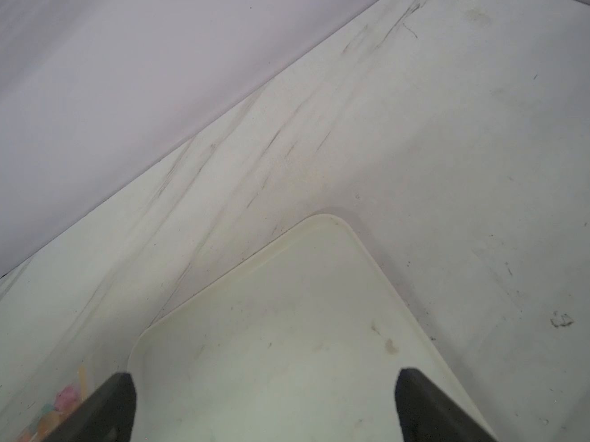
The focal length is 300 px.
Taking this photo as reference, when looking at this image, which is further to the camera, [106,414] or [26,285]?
[26,285]

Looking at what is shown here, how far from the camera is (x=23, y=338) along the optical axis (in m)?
0.418

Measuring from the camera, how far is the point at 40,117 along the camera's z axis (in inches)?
15.63

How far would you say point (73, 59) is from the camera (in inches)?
14.53

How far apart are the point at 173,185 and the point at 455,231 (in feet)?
1.210

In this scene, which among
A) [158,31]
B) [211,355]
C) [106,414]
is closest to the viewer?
[106,414]

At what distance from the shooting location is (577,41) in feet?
0.969

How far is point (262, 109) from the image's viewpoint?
1.426 feet

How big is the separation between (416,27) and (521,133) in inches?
7.57

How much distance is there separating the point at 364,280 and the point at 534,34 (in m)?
0.281

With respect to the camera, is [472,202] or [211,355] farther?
[211,355]

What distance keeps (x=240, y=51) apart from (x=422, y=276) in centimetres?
39.0

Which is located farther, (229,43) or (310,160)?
(229,43)

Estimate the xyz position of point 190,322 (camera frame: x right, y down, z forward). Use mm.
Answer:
(-113, 101, 312)

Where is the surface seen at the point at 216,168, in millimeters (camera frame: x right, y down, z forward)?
(-114, -71, 416)

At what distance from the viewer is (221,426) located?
9.98 inches

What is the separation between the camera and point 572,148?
0.255 meters

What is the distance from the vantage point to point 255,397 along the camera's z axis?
25.4cm

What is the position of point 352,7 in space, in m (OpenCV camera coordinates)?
(0.084, -0.300, 0.458)

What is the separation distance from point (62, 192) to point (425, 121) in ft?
1.874

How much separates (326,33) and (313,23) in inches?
0.95

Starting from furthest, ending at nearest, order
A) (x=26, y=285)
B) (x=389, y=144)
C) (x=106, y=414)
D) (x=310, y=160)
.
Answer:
(x=26, y=285)
(x=310, y=160)
(x=389, y=144)
(x=106, y=414)

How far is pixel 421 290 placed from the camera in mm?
248
